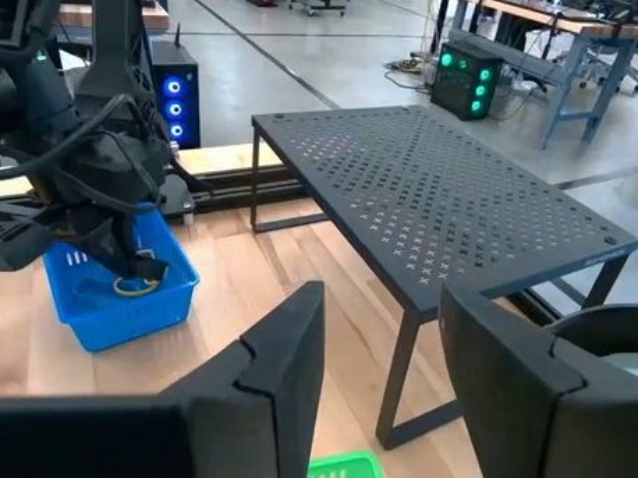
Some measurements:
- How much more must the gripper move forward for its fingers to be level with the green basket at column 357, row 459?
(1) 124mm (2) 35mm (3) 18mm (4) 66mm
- 1
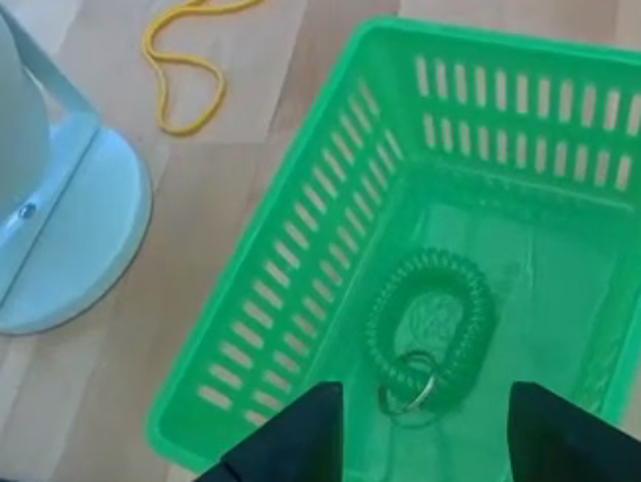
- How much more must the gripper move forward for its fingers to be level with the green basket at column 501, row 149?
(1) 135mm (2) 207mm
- 1
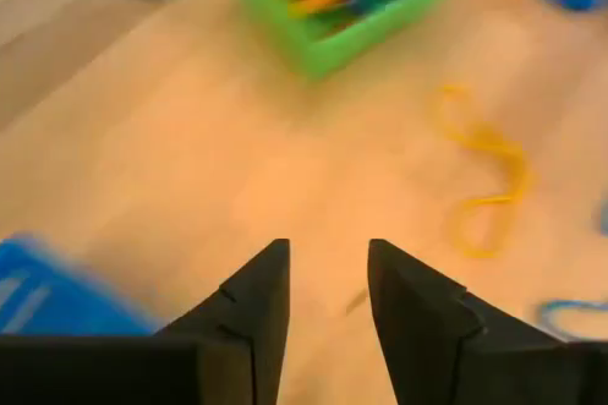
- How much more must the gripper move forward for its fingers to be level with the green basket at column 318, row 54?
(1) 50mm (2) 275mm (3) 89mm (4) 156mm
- 4
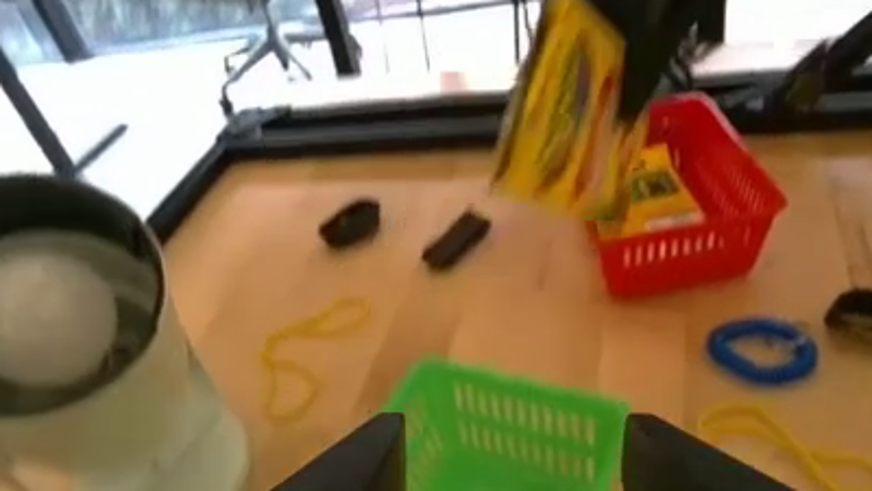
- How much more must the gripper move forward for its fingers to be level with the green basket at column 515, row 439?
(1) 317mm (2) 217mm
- 2
